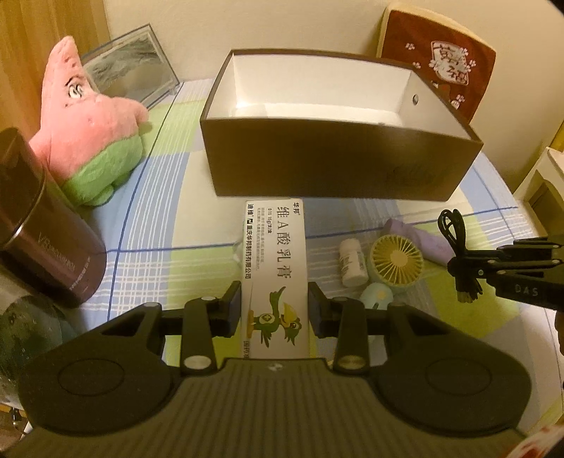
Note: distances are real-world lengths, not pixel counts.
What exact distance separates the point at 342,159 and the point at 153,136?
33.0cm

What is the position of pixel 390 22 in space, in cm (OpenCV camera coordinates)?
(20.8, -36.2, 33.7)

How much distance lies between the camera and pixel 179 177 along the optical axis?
35.6 cm

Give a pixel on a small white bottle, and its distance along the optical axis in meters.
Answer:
(350, 262), 0.262 meters

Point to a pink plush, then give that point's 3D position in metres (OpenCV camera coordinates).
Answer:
[87, 137], at (-0.224, -0.104, 0.246)

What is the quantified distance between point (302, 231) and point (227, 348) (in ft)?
0.476

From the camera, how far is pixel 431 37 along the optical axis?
324 millimetres

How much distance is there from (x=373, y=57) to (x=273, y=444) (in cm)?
51.5

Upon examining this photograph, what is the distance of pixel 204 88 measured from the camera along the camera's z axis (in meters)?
0.516

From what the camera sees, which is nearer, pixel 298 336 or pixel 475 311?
pixel 298 336

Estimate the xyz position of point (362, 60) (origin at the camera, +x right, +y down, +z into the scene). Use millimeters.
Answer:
(156, -291, 385)

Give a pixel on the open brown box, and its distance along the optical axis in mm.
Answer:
(338, 169), 294 mm

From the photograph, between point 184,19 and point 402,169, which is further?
point 184,19

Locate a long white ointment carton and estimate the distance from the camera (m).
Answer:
(275, 260), 0.146 m

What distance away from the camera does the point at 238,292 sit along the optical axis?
129 mm

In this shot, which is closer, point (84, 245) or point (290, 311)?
point (290, 311)

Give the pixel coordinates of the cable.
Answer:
[458,254]

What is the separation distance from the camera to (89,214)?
0.314 meters

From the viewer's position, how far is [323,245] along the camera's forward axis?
29.8 centimetres

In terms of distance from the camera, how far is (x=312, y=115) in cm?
45.0

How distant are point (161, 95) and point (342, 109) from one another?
38.0 cm

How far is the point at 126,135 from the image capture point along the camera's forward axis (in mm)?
300
